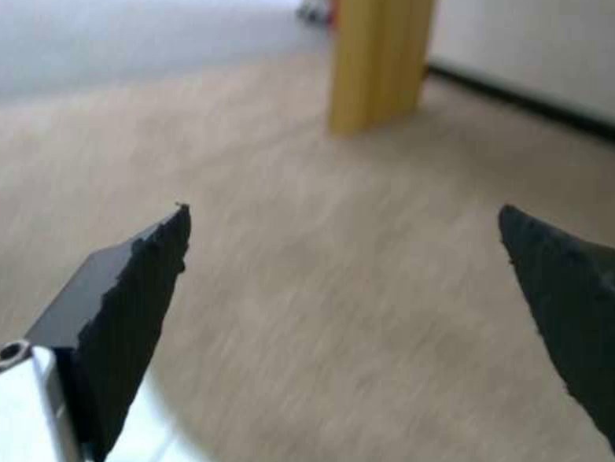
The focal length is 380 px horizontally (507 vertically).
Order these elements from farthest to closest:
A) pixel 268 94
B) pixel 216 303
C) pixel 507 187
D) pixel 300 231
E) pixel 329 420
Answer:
pixel 268 94 → pixel 507 187 → pixel 300 231 → pixel 216 303 → pixel 329 420

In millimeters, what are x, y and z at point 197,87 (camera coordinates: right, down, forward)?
(-320, -314, 1115)

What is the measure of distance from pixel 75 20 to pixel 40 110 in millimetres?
915

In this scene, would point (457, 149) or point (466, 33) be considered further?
point (466, 33)

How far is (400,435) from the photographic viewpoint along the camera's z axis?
0.389 meters

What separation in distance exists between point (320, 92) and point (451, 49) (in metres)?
0.484

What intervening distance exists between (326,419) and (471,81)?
112.0cm

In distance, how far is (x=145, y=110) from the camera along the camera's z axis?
3.182ft

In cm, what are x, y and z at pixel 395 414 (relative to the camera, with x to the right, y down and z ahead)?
(9.4, 14.6, 40.6)

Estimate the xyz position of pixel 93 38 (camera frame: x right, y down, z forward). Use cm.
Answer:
(-81.1, -55.0, 145.1)

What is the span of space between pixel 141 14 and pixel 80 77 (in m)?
0.824

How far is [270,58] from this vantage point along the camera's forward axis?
1.403 metres

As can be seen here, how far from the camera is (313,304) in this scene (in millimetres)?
516

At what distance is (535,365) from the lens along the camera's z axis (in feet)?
1.517

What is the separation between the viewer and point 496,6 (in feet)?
3.771

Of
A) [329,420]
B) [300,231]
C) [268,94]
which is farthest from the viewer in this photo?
[268,94]

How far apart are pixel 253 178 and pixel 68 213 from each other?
0.316m

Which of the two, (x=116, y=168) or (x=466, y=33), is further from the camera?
(x=466, y=33)

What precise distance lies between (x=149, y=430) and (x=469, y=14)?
127.5 centimetres

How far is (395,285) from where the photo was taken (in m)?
0.554

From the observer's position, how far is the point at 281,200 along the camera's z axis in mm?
699

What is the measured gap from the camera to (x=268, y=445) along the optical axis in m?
0.375

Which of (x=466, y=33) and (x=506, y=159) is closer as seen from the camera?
(x=506, y=159)
